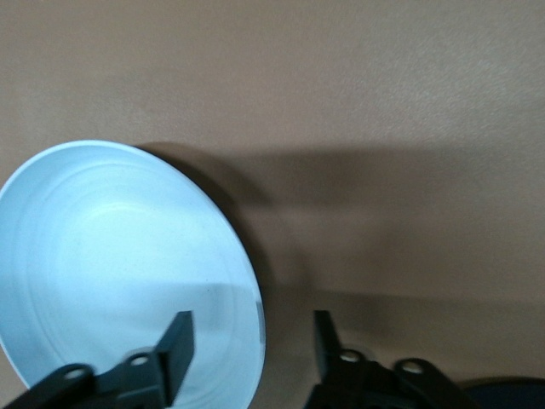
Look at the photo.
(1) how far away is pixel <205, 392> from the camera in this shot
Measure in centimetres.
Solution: 20.6 cm
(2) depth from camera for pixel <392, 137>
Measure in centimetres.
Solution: 15.3 cm
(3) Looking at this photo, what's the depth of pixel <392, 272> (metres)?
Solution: 0.165 m
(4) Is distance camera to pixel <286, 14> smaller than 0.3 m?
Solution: yes
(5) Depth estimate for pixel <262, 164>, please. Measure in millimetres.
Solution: 177 mm
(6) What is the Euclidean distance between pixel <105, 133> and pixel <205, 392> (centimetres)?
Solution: 17.5 cm
